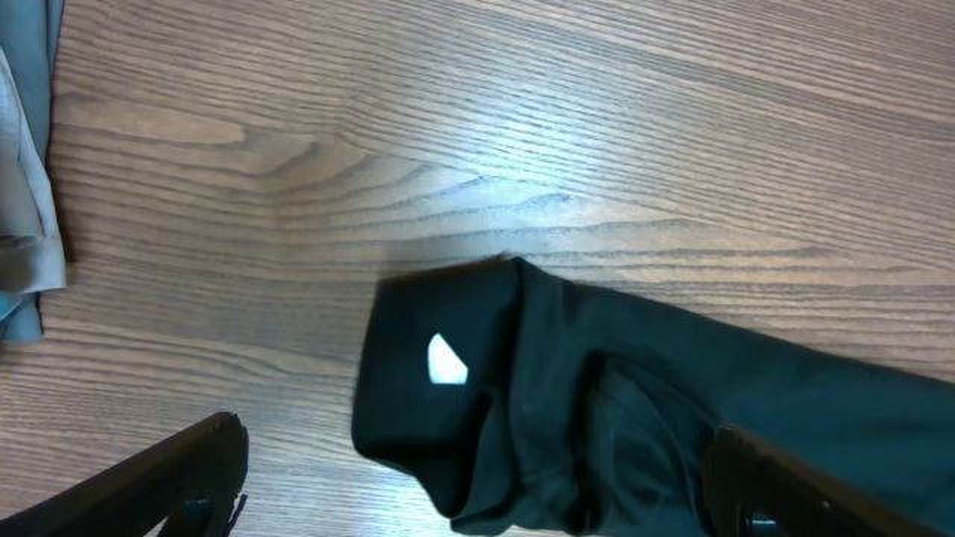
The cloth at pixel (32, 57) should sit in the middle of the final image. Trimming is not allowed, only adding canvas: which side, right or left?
Left

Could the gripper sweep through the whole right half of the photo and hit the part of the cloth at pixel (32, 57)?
No

